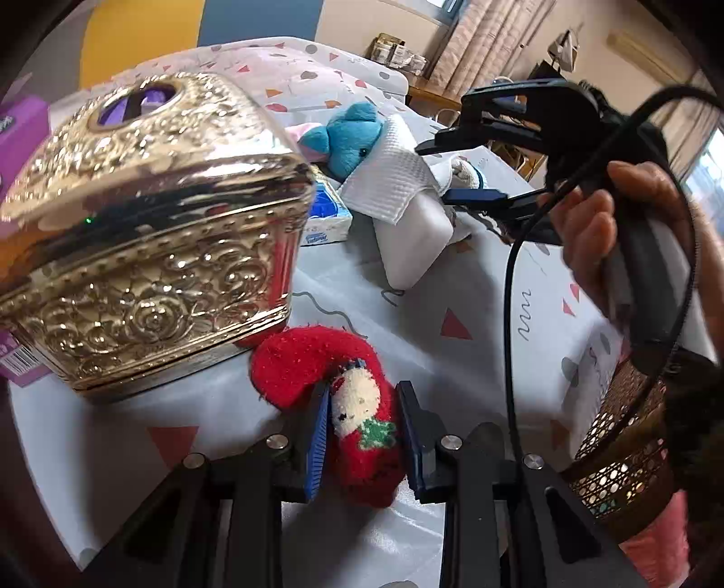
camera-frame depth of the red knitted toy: 9.6 centimetres
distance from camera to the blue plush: 21.2 centimetres
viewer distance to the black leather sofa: black leather sofa not found
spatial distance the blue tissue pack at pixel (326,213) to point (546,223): 16.9 centimetres
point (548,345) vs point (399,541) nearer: point (399,541)
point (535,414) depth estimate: 16.5 centimetres
